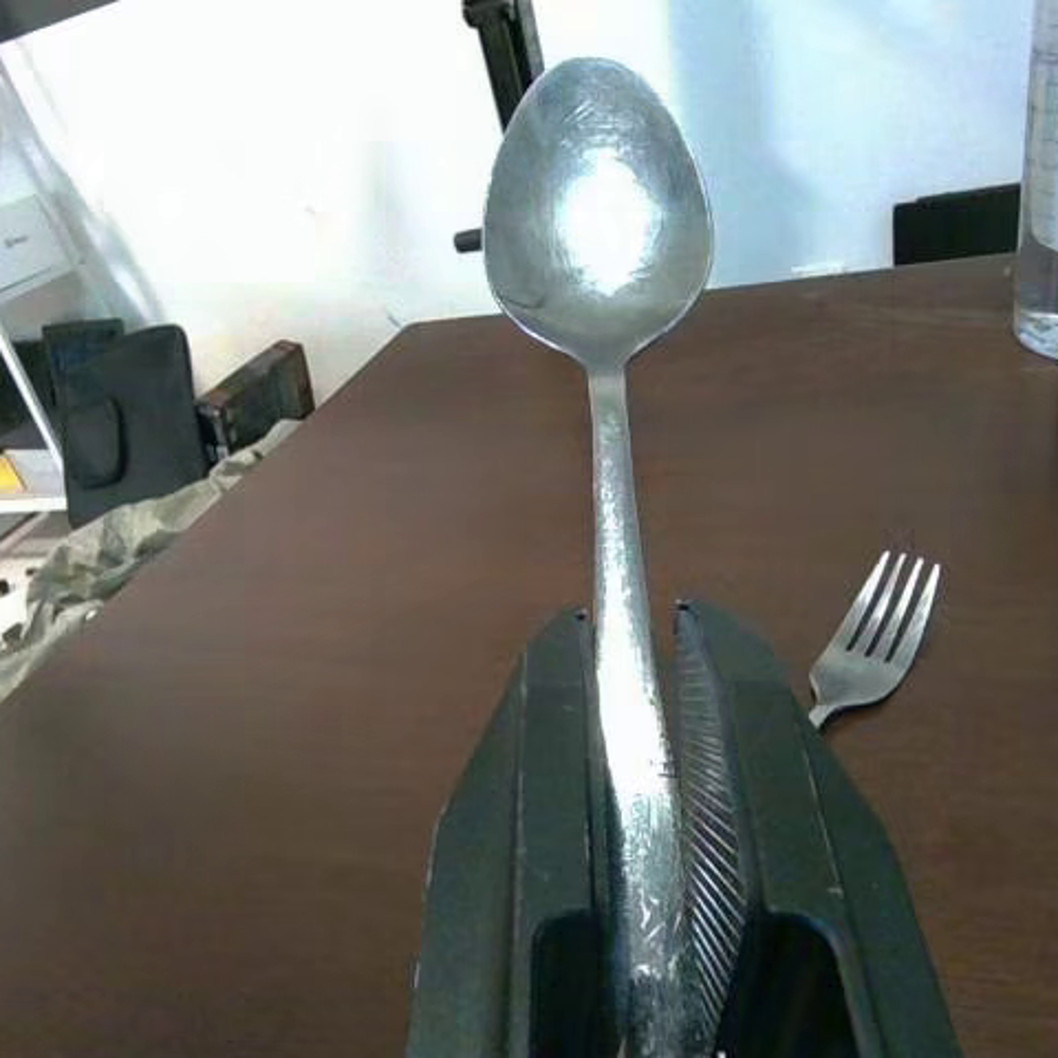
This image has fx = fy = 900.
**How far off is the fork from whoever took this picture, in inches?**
~9.5 inches.

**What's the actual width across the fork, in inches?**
~0.9 inches.

